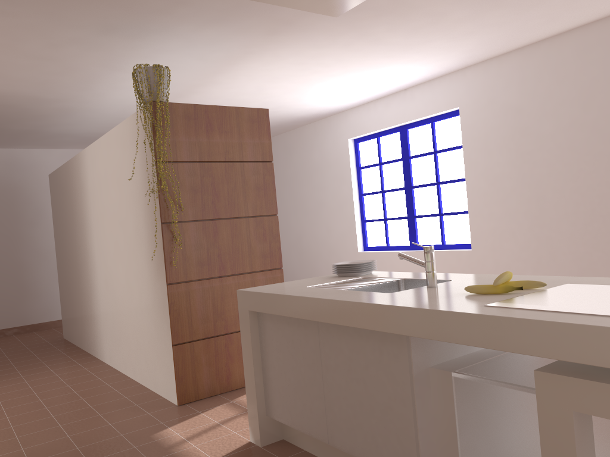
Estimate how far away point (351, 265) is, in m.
2.99
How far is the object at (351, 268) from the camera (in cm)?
299.9
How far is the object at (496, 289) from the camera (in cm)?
188.3
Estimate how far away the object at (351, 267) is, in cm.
299.9
